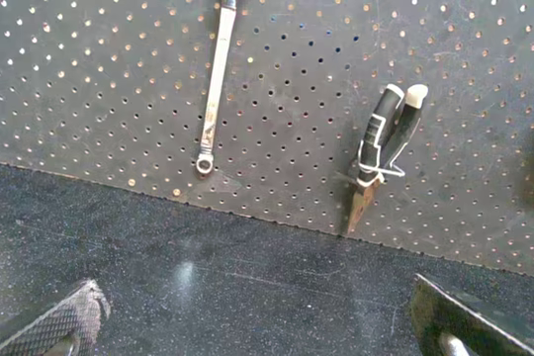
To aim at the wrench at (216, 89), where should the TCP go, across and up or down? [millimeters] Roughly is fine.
left: 45 millimetres; up: 14 millimetres
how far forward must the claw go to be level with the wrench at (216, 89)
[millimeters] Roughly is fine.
240 millimetres
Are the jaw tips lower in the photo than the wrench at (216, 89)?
yes
